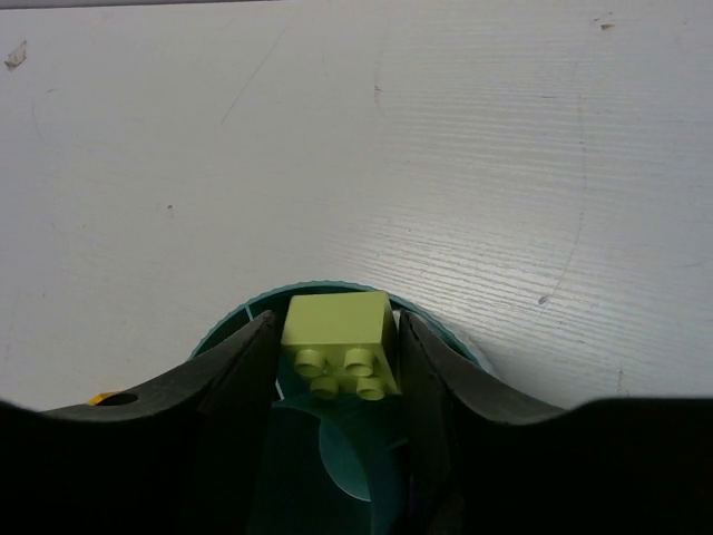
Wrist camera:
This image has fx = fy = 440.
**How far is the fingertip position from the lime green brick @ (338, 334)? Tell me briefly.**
Distance from the claw tips to the lime green brick @ (338, 334) is estimated at 0.7 in.

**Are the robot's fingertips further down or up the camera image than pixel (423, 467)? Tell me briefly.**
The robot's fingertips are further up in the camera image.

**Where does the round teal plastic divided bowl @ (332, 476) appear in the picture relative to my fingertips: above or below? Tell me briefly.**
The round teal plastic divided bowl @ (332, 476) appears below the fingertips in the picture.

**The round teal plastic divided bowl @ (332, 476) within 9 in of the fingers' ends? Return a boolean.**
True

